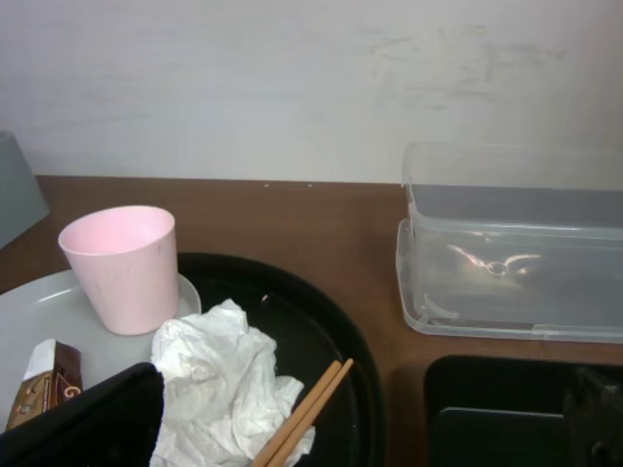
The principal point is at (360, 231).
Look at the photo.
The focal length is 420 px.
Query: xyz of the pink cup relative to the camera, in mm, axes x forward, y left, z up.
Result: (314, 162, -51)
